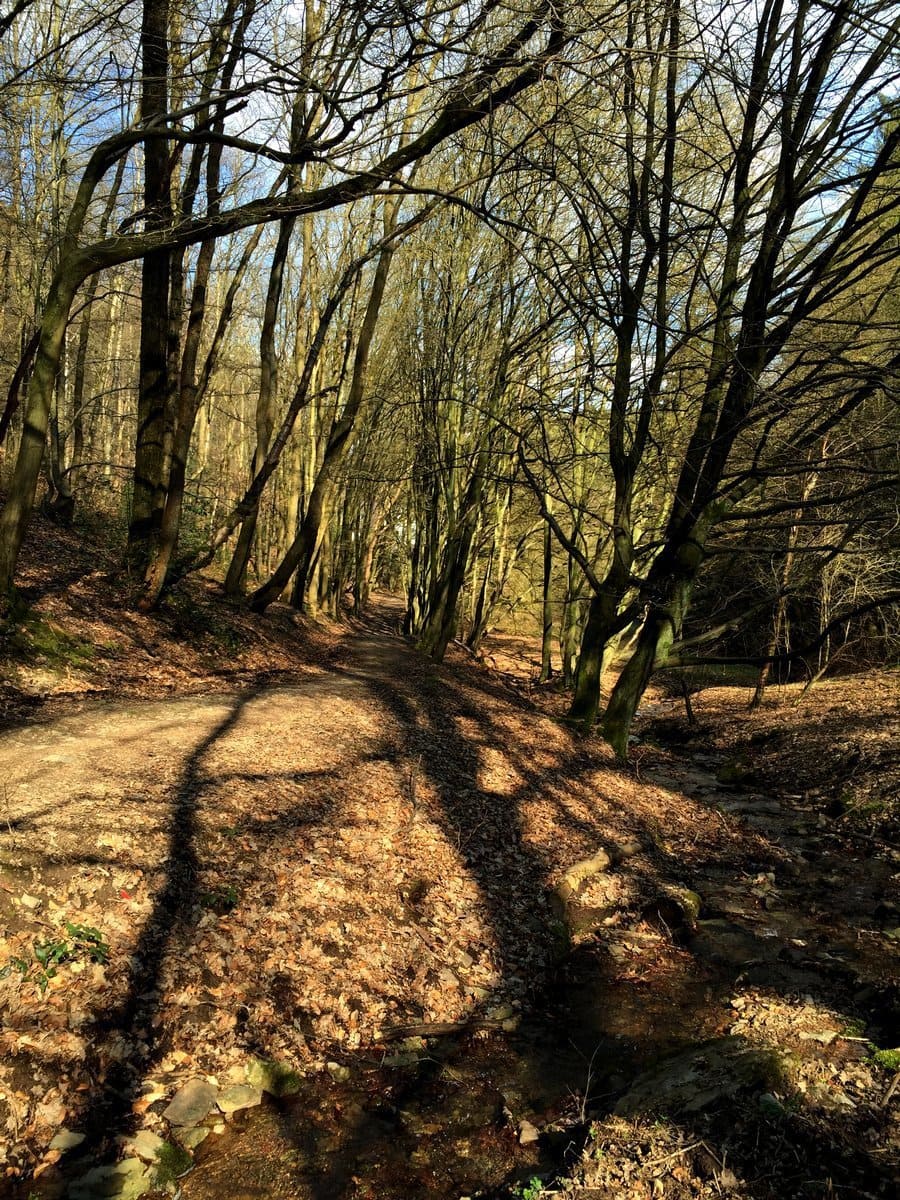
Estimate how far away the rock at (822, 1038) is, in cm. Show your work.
Endpoints: (799, 1039), (840, 1038)
True size ≈ 23.3 cm
Size in pixels = √((840 - 799)² + (1039 - 1038)²) = 41 px
Focal length ≈ 690 px
Distance from the camera = focal length · true size / size in pixels = 690 · 23.3 / 41 = 392.1 cm
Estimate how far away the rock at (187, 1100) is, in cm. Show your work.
Endpoints: (170, 1125), (211, 1084)
True size ≈ 29.5 cm
Size in pixels = √((211 - 170)² + (1125 - 1084)²) = 58 px
Distance from the camera = focal length · true size / size in pixels = 690 · 29.5 / 58 = 350.9 cm
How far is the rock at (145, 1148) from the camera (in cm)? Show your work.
Endpoints: (126, 1140), (160, 1155)
True size ≈ 17.3 cm
Size in pixels = √((160 - 126)² + (1155 - 1140)²) = 37 px
Distance from the camera = focal length · true size / size in pixels = 690 · 17.3 / 37 = 322.6 cm
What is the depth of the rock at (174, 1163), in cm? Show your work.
Endpoints: (174, 1140), (174, 1185)
True size ≈ 21.0 cm
Size in pixels = 1185 - 1140 = 45 px
Distance from the camera = focal length · true size / size in pixels = 690 · 21.0 / 45 = 322.0 cm
